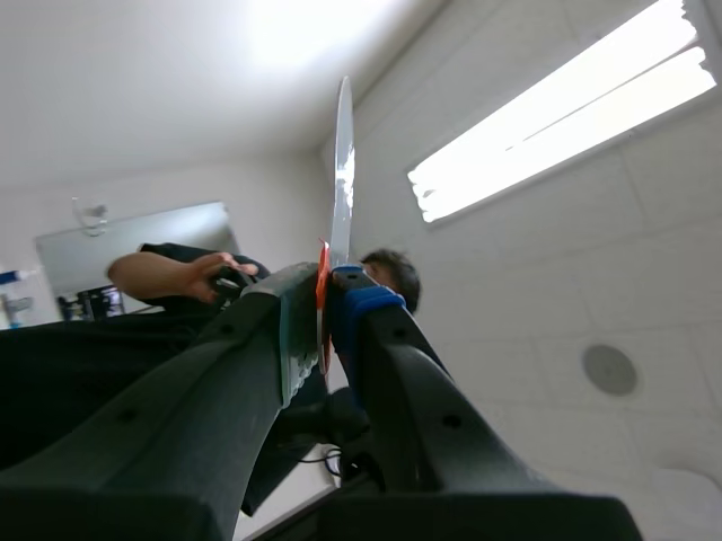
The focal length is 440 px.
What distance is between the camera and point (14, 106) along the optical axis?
1484 millimetres

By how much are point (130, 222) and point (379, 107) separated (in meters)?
1.419

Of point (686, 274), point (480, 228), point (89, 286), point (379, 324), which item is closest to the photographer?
point (379, 324)

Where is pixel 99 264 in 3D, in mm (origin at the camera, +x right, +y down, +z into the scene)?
(-1371, -18, 2234)

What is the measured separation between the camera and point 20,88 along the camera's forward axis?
1.417 metres

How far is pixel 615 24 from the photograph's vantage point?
122.2 cm

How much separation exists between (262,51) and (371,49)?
476mm

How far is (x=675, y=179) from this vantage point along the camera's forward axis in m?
1.202

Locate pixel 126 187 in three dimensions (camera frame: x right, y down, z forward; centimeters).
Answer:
(-123.8, -41.2, 224.7)

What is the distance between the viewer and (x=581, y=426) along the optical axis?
1.651 meters

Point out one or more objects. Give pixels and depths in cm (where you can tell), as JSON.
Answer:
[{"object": "bright ceiling light", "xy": [564, 125], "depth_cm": 142.1}, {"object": "disc", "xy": [341, 169]}]

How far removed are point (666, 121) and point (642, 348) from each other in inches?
27.26

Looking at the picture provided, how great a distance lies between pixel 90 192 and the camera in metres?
2.175

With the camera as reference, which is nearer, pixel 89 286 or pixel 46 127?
pixel 46 127

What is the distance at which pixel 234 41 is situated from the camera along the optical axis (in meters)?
1.520

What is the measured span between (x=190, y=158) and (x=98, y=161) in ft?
1.397

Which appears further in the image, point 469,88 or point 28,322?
point 28,322

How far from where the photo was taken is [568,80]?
137.3cm
